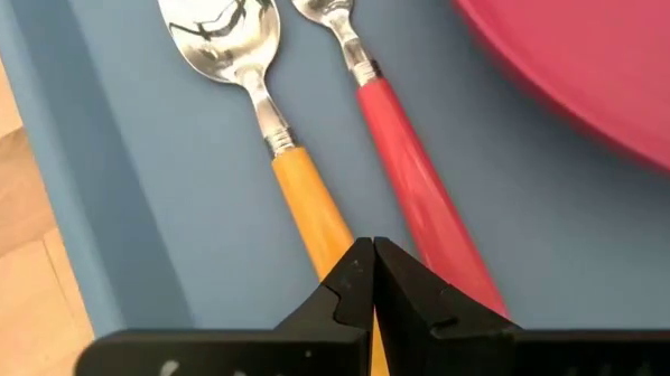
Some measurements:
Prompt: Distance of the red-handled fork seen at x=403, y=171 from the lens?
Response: ~0.124 m

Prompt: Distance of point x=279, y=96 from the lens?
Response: ~0.141 m

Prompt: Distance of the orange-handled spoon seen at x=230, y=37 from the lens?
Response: ~0.141 m

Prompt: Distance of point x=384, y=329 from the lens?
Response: ~0.087 m

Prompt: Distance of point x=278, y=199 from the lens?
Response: ~0.134 m

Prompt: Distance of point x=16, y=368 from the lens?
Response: ~0.132 m

